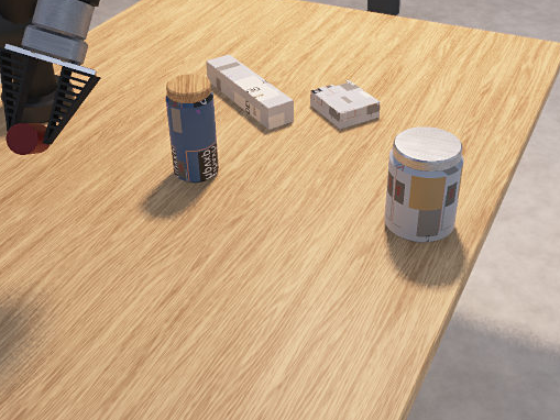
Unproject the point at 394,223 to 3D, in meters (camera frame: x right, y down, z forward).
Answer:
(0.142, 0.017, 0.954)

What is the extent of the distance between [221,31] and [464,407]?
0.940 metres

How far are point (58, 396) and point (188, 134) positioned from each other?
0.390m

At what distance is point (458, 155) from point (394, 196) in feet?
0.300

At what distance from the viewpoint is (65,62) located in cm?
82.3

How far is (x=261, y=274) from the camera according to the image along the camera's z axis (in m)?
0.913

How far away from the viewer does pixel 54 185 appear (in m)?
1.070

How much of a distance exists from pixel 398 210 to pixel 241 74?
439 millimetres

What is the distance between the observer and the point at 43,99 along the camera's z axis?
1201 millimetres

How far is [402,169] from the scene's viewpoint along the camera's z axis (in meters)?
0.904

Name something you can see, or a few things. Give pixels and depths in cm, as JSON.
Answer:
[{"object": "jar", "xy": [424, 184], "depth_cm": 89.7}, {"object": "box", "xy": [344, 103], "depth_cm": 118.7}, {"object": "cylinder", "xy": [26, 139], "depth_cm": 81.8}]

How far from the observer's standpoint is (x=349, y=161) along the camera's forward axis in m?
1.108

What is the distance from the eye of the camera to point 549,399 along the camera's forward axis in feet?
5.497

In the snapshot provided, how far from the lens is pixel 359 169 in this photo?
3.573 feet

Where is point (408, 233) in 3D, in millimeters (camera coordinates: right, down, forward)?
(158, 29, 946)
